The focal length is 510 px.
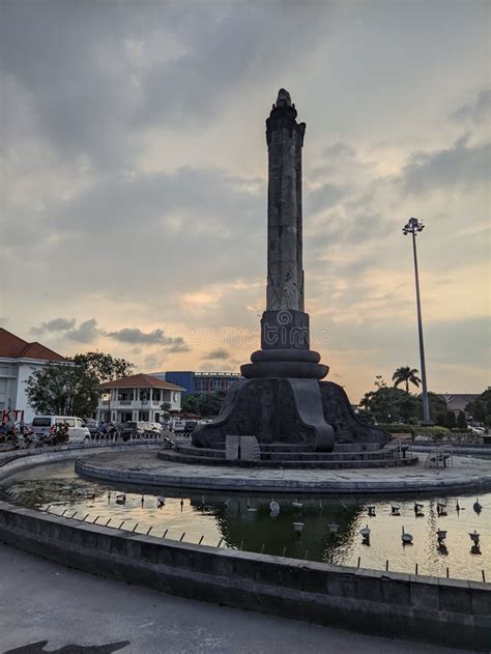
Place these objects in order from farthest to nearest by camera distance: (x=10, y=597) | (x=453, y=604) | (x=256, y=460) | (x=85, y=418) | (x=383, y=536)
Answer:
(x=85, y=418), (x=256, y=460), (x=383, y=536), (x=10, y=597), (x=453, y=604)

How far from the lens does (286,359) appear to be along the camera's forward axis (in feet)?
61.4

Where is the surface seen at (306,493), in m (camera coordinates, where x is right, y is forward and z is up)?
(1.29, 10.85, -3.56)

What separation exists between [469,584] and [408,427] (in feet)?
113

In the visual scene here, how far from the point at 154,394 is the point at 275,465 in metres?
53.5

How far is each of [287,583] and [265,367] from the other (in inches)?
556

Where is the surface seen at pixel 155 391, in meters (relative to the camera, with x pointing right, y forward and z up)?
(-11.67, 66.31, -8.37)

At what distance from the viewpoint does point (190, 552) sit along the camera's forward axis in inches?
199

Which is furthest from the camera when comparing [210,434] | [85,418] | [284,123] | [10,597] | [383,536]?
[85,418]

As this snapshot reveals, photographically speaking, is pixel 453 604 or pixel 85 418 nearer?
pixel 453 604

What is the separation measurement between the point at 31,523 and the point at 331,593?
13.6 ft

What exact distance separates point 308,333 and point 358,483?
9.33 m

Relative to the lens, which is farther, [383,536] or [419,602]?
[383,536]

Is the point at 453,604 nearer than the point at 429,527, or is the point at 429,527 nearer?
the point at 453,604

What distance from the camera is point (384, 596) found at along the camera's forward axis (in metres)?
4.22

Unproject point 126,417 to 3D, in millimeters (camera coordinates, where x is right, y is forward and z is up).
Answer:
(-15439, 66250, -11731)

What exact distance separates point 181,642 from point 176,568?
1.06m

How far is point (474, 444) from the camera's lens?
28125 millimetres

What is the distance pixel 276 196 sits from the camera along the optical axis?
2041 cm

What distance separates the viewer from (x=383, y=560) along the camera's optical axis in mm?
6270

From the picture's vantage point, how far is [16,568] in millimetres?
5953

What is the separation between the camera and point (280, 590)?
4.57 m

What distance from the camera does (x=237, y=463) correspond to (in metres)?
14.3
